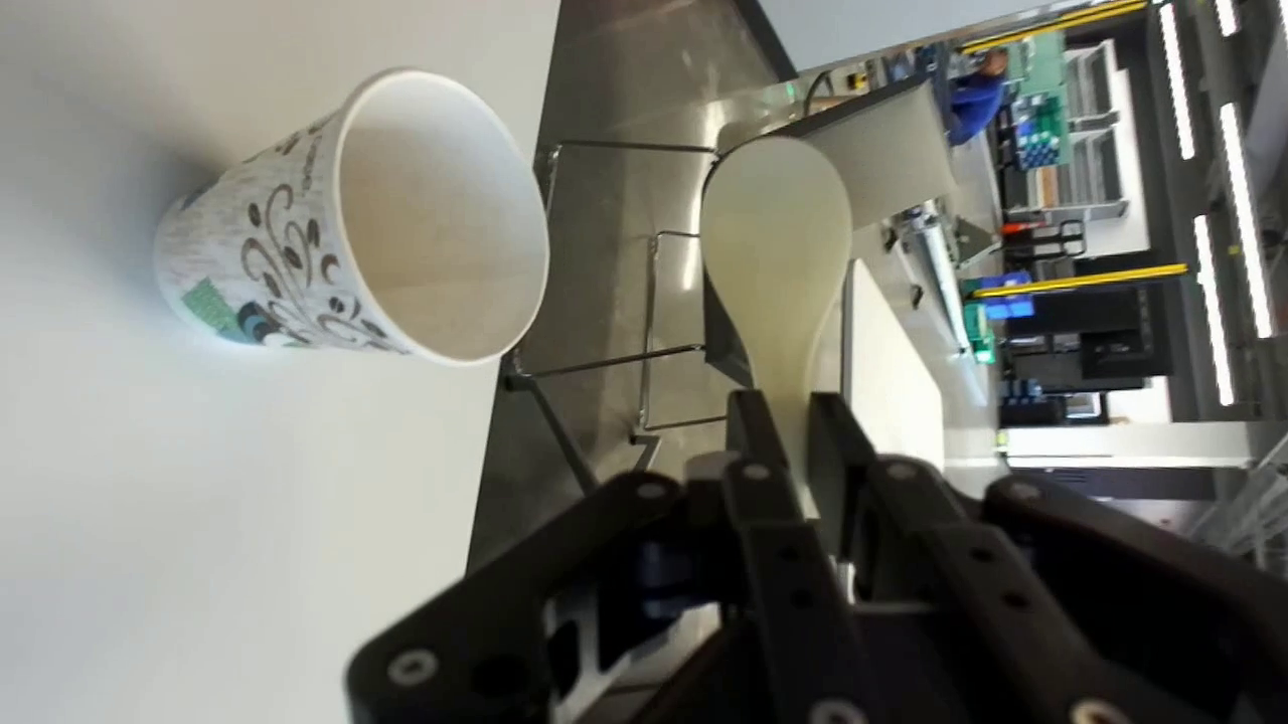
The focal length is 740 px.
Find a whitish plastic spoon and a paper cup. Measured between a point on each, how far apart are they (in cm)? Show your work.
Whitish plastic spoon: at (774, 232), depth ≈ 18.4 cm
Paper cup: at (273, 240), depth ≈ 20.8 cm
Offset across the image ≈ 13.7 cm
Depth offset = 20.8 - 18.4 = 2.4 cm
Straight-line distance = sqrt(offset across the image^2 + depth offset^2) = sqrt(13.7^2 + 2.4^2) = 13.9 cm
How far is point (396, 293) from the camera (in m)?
0.279
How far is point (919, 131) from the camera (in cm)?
135.1
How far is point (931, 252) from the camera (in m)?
4.609
